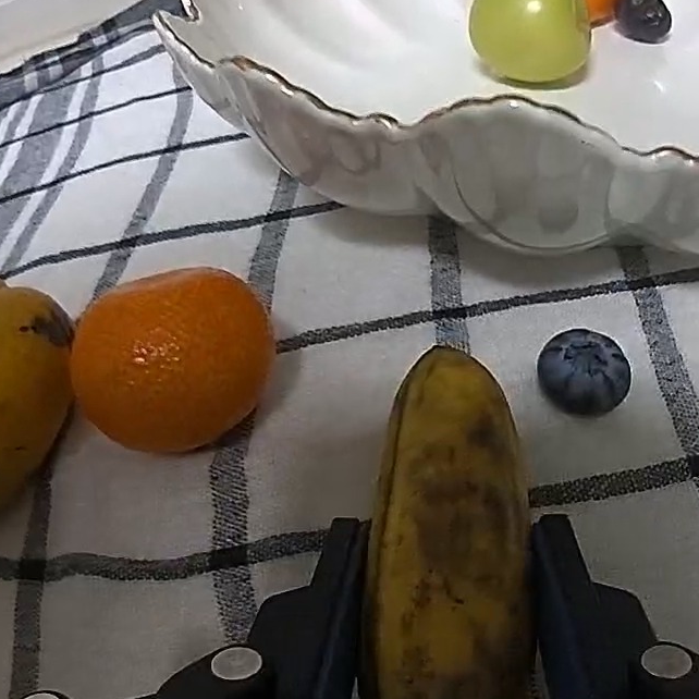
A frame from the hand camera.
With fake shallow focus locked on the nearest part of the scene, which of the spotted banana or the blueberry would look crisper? the spotted banana
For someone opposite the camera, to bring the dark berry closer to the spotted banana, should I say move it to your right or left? right
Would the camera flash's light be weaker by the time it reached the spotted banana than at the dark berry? no
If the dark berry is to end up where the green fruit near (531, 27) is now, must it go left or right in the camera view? left
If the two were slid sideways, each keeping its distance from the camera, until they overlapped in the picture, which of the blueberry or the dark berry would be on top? the blueberry
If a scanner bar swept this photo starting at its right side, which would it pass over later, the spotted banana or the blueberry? the spotted banana
